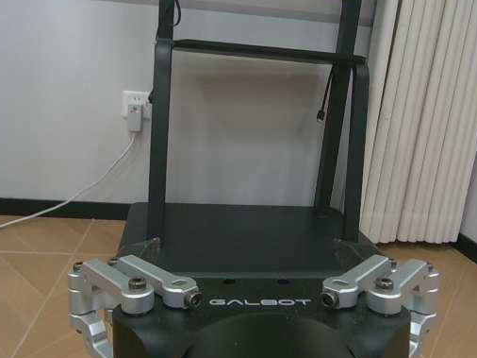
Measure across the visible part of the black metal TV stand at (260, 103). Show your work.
Real size ≈ 55.8 cm
Opposite edges: (153, 103), (367, 104)
Size in pixels = √((367 − 153)² + (104 − 103)²) = 214 px
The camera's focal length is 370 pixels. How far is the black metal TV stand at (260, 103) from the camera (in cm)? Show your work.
Distance from the camera = focal length × real size ÷ size in pixels = 370 × 55.8 ÷ 214 = 96.5 cm
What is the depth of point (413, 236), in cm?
121.7
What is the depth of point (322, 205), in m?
1.20
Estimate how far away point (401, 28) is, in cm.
105.1
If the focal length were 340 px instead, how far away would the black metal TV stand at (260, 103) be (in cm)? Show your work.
Distance from the camera = focal length × real size ÷ size in pixels = 340 × 55.8 ÷ 214 = 88.7 cm
